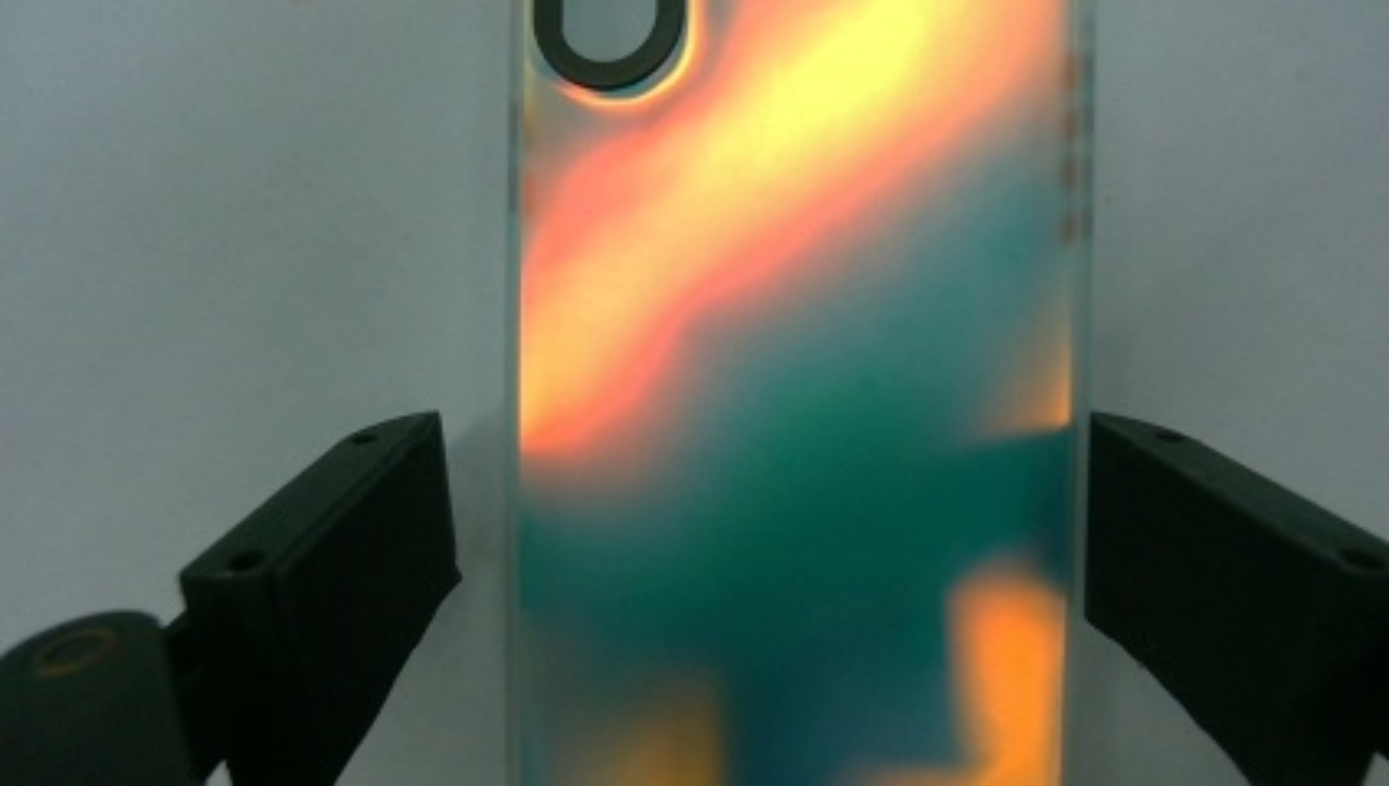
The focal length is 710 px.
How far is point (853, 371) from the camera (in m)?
0.088
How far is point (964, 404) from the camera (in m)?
0.087
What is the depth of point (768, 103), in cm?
9.9
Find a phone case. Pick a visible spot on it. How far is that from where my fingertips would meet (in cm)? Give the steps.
Where the fingertips would meet: pixel (755, 440), depth: about 11.4 cm
Phone case: pixel (804, 207), depth: about 9.0 cm
Forward = object depth - fingertip depth = 9.0 - 11.4 = -2.4 cm
Right of the fingertips: about 0.4 cm
Down from the fingertips: about -3.1 cm
Total distance = sqrt(forward^2 + right^2 + down^2) = sqrt((-2.4)^2 + 0.4^2 + (-3.1)^2) = 3.9 cm
